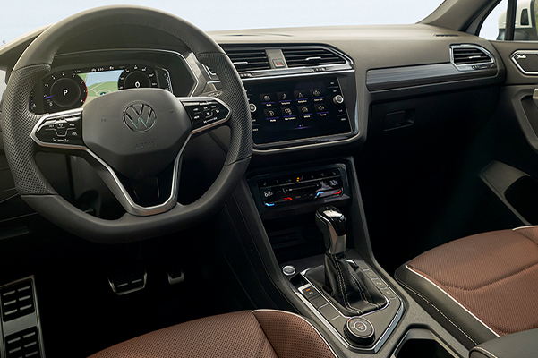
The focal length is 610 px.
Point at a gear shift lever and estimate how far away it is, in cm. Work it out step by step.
Pixel: (341, 269)
Endpoints: (319, 208), (360, 314)
Apparent size = sqrt((360 - 319)^2 + (314 - 208)^2) = 114 px
Real size ≈ 21.2 cm
Distance = focal length * real size / apparent size = 610 * 21.2 / 114 = 113.4 cm
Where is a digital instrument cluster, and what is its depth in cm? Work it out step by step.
Pixel: (92, 84)
Endpoints: (29, 98), (167, 72)
Apparent size = sqrt((167 - 29)^2 + (98 - 72)^2) = 140 px
Real size ≈ 24.4 cm
Distance = focal length * real size / apparent size = 610 * 24.4 / 140 = 106.3 cm
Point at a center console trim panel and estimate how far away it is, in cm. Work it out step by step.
Pixel: (336, 332)
Endpoints: (294, 292), (393, 330)
Apparent size = sqrt((393 - 294)^2 + (330 - 292)^2) = 106 px
Real size ≈ 18.3 cm
Distance = focal length * real size / apparent size = 610 * 18.3 / 106 = 105.3 cm
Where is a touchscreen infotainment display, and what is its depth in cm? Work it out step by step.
Pixel: (296, 109)
Endpoints: (251, 110), (345, 108)
Apparent size = sqrt((345 - 251)^2 + (110 - 108)^2) = 94 px
Real size ≈ 19.7 cm
Distance = focal length * real size / apparent size = 610 * 19.7 / 94 = 127.8 cm
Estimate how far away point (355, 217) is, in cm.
135.6
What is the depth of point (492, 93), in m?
1.65
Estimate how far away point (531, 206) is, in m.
1.56
